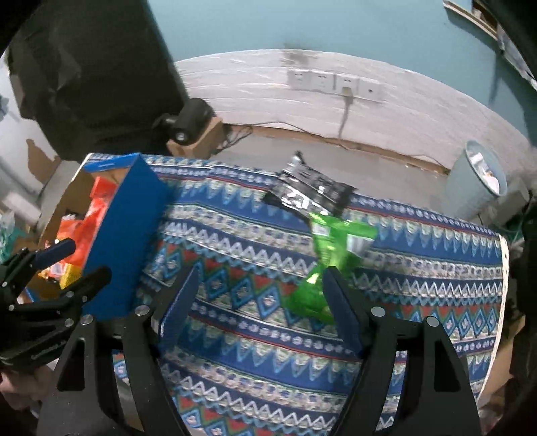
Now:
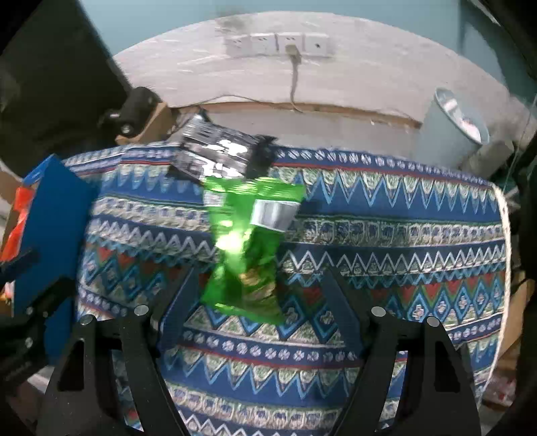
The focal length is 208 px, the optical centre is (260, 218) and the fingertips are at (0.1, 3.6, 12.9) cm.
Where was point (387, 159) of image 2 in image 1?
[424, 212]
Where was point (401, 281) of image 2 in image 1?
[423, 302]
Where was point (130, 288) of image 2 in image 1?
[213, 288]
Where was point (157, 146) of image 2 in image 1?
[249, 171]
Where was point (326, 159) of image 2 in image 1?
[384, 208]
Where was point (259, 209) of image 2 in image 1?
[350, 241]
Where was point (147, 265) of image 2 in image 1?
[235, 271]
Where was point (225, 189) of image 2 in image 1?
[327, 224]
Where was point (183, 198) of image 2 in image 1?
[273, 221]
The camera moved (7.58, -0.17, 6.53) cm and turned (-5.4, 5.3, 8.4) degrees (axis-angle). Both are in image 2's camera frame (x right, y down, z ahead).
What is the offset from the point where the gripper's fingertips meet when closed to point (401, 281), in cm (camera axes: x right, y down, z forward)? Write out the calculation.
Match in image 1: (423, 302)
Lens distortion: too large to triangulate
Estimated depth ≈ 17.0 cm
Right of the camera ≈ 14.5 cm
Down from the camera ≈ 6.5 cm
Offset = (right, down, depth) - fingertips = (14.5, 6.5, 17.0) - (0.1, 3.6, 12.9) = (14.4, 2.9, 4.1) cm
Is that point where the fingertips would close? no
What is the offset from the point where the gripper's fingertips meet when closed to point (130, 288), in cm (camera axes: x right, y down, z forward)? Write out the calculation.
Match in image 1: (213, 288)
Lens distortion: too large to triangulate
Estimated depth ≈ 19.3 cm
Right of the camera ≈ -14.9 cm
Down from the camera ≈ 8.0 cm
Offset = (right, down, depth) - fingertips = (-14.9, 8.0, 19.3) - (0.1, 3.6, 12.9) = (-15.0, 4.4, 6.4) cm
Is that point where the fingertips would close? no
